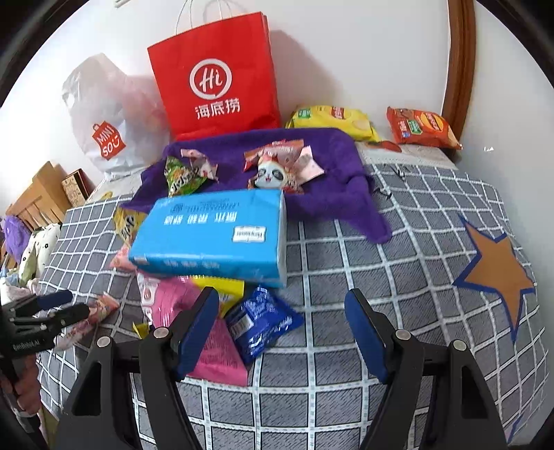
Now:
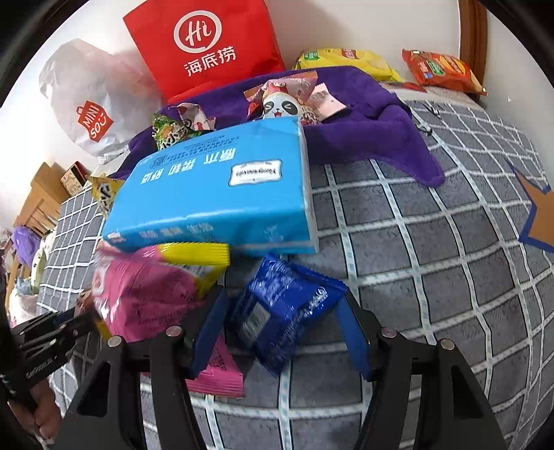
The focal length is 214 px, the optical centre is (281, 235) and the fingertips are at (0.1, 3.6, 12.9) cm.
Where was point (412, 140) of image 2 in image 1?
[367, 209]
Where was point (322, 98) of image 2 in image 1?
[305, 162]
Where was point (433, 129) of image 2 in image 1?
[393, 193]
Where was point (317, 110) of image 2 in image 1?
[300, 174]
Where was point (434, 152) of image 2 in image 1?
[388, 214]
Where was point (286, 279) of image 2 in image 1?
[269, 305]
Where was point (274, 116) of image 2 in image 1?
[265, 180]
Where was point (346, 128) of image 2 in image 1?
[317, 199]
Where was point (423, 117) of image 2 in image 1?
[388, 180]
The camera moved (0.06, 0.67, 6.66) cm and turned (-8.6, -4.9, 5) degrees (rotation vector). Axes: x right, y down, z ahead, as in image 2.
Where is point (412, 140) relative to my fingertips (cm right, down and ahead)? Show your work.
Match in image 1: (367, 209)
Lens distortion: too large to triangulate
Estimated depth ~ 13.5 cm
Right of the camera ~ 10.5 cm
Down from the camera ~ -7.7 cm
From the fingertips = (right, down, depth) - fingertips = (10.5, -7.7, 13.5) - (0.1, 3.6, 12.9) = (10.4, -11.3, 0.6) cm
If I closed now, would that point be between the fingertips? no
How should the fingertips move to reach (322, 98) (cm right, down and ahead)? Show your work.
Match in image 1: (305, 162)
Lens distortion: too large to triangulate
Estimated depth ~ 20.6 cm
Right of the camera ~ 4.7 cm
Down from the camera ~ -15.9 cm
From the fingertips = (right, down, depth) - fingertips = (4.7, -15.9, 20.6) - (0.1, 3.6, 12.9) = (4.6, -19.5, 7.7) cm
If I closed now, would that point be between the fingertips? no
